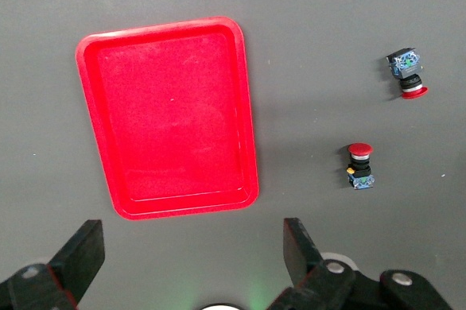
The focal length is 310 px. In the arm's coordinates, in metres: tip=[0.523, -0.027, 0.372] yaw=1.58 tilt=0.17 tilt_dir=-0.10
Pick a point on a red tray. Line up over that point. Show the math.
Red tray: at (169, 117)
Spot straight below the gripper: (211, 104)
Gap right in the image ≈ -0.073 m
Gap up in the image ≈ -0.022 m
Image right, in the arm's axes = (cos(yaw), sin(yaw)) = (cos(1.58), sin(1.58)) = (-0.009, 1.000)
Image up, in the arm's axes = (-sin(yaw), cos(yaw)) = (-1.000, -0.009)
Move = gap right · image right + gap up · image up = -0.073 · (-0.009, 1.000) + (-0.022) · (-1.000, -0.009) = (0.023, -0.073) m
New position = tip + move = (0.523, -0.027) + (0.023, -0.073) = (0.546, -0.100) m
Distance to move = √(0.023² + (-0.073)²) = 0.077 m
Already lined up (within 0.02 m)? 0.077 ≥ 0.02, so no
